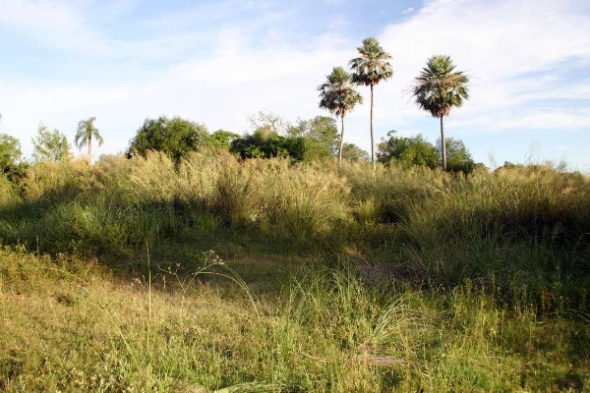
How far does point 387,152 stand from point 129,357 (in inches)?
1715

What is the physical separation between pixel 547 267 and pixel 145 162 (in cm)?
1119

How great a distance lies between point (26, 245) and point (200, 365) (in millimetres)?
5901

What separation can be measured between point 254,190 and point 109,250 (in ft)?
12.8

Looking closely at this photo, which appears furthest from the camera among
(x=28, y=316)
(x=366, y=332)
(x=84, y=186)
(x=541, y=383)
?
(x=84, y=186)

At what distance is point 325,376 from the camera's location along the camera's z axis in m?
3.43

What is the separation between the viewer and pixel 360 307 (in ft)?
15.6

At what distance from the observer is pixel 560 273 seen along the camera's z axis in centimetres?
526

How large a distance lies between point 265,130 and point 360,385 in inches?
1117

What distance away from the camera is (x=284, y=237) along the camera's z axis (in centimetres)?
916

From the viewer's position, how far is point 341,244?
27.7 ft

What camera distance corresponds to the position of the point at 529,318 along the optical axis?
14.9 ft

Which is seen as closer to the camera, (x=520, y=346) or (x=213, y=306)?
(x=520, y=346)

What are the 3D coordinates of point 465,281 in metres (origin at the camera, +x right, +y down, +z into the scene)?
(2.01, 1.00, 5.46)

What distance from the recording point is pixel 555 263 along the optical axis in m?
5.81

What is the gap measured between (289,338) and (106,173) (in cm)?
1287

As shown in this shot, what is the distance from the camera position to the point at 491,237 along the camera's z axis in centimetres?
733

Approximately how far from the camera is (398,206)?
11539 millimetres

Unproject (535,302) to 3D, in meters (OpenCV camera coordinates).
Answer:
(2.66, 1.17, 5.11)

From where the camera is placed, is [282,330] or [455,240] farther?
[455,240]

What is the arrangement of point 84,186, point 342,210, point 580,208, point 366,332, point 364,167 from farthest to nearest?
point 364,167
point 84,186
point 342,210
point 580,208
point 366,332

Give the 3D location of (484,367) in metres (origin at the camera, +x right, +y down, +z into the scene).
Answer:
(1.45, 1.32, 3.55)

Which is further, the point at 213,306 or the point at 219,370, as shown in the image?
the point at 213,306
